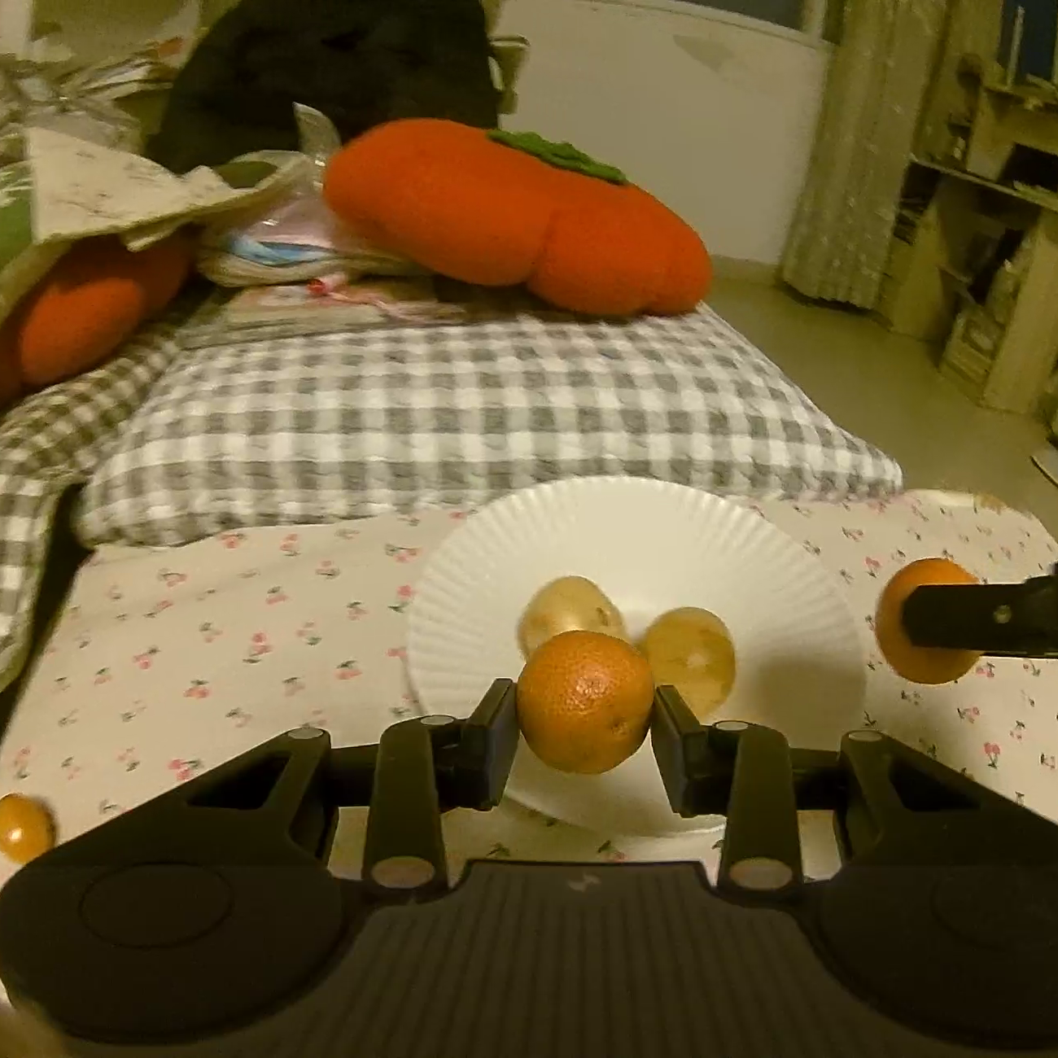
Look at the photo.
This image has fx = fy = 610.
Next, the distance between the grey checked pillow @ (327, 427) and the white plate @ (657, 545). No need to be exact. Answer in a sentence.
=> A string stretched from the grey checked pillow @ (327, 427) to the white plate @ (657, 545) would measure 0.21 m.
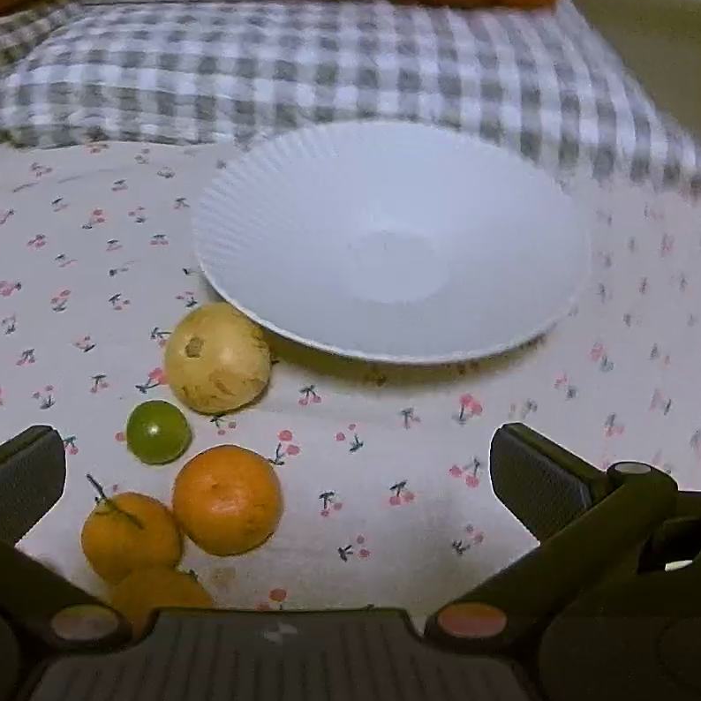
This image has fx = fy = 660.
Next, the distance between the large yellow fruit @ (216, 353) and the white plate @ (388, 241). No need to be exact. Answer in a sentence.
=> A string stretched from the large yellow fruit @ (216, 353) to the white plate @ (388, 241) would measure 0.15 m.
